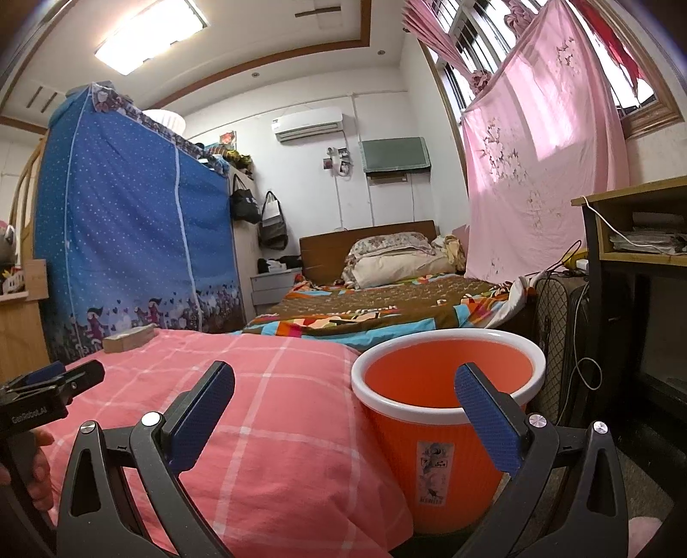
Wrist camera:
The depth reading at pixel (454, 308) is 76 centimetres.
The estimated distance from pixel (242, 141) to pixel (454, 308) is 315 centimetres.
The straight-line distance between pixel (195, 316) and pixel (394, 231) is 205 centimetres.
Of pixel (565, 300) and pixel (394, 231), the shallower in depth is pixel (565, 300).
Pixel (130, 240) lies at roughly 90 centimetres from the camera.
